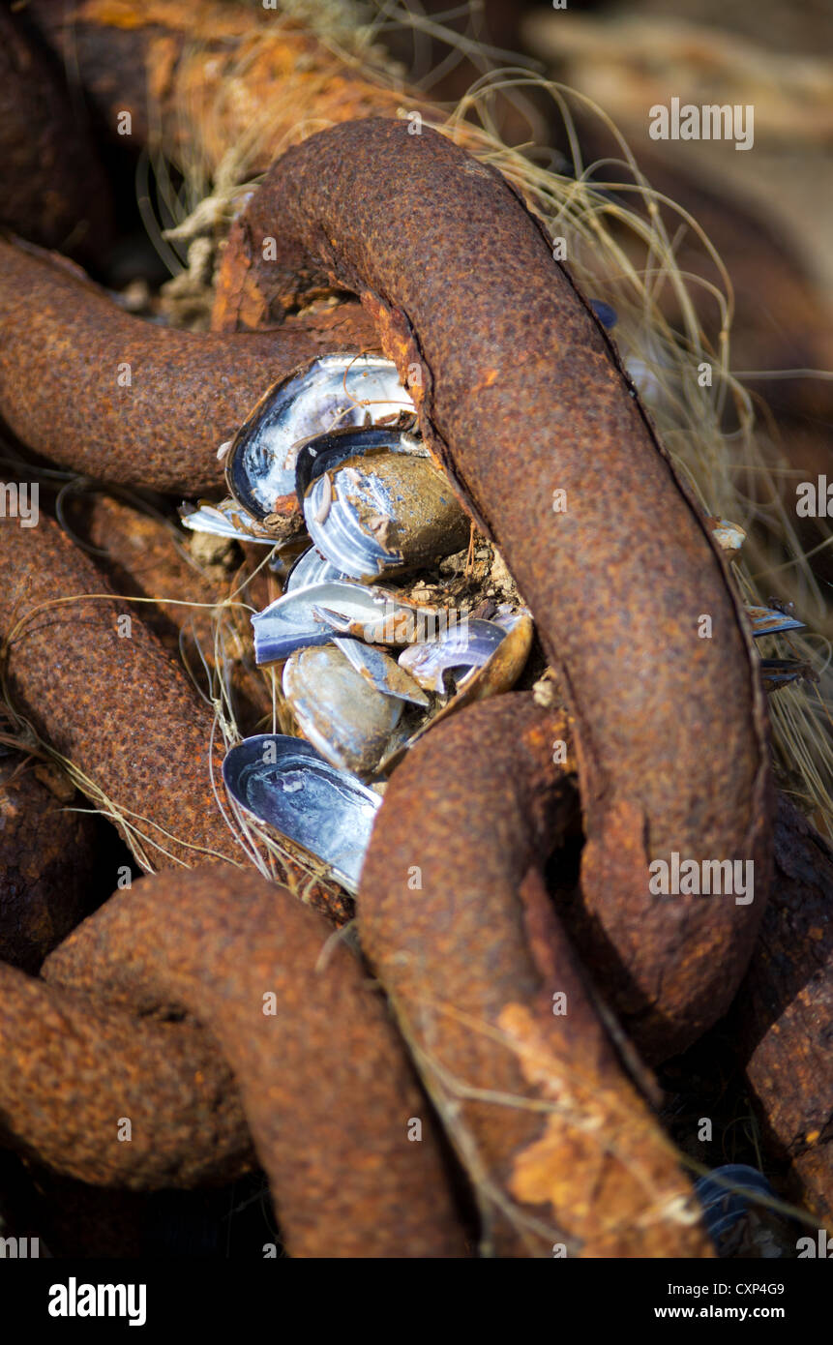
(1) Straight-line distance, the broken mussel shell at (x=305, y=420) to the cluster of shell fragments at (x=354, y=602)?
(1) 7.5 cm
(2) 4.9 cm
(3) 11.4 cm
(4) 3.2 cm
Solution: (2)
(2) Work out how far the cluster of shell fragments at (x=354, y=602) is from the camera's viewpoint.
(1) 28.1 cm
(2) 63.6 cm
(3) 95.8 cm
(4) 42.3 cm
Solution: (1)
